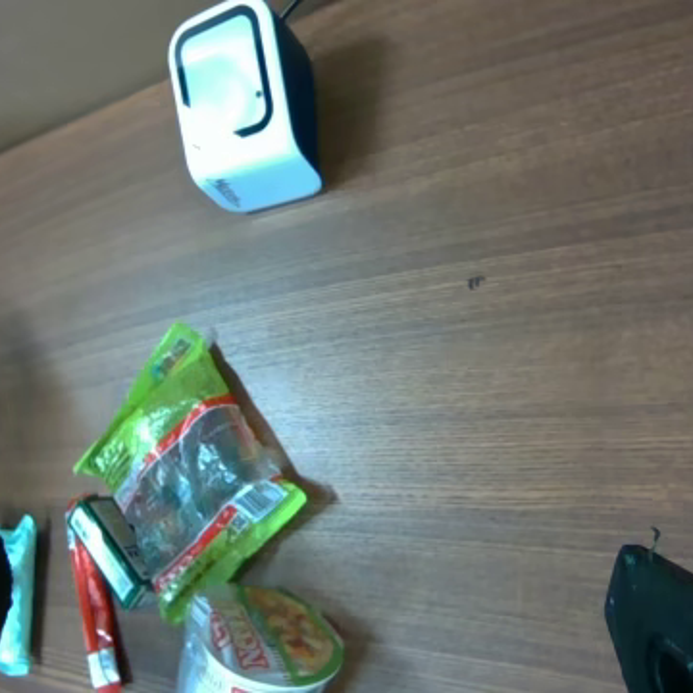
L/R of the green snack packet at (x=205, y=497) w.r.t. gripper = left
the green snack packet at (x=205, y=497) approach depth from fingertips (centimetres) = 26.7
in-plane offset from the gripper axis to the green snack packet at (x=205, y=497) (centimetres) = left: 7.1 / down: 19.6
